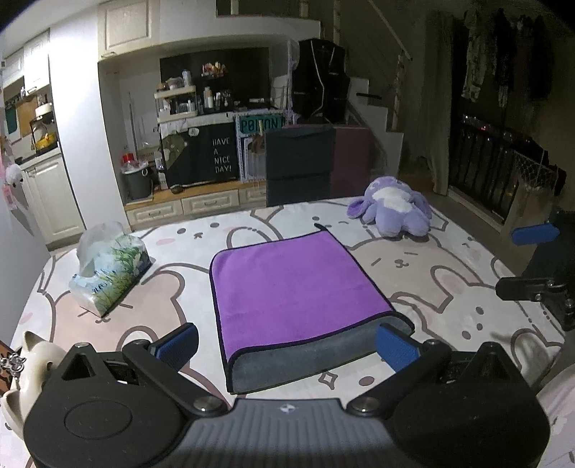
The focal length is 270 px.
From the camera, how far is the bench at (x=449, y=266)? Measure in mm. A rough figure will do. 541 mm.
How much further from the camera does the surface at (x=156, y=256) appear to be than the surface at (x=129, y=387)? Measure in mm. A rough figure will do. 511 mm.
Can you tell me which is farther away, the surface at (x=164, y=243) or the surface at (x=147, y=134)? The surface at (x=147, y=134).
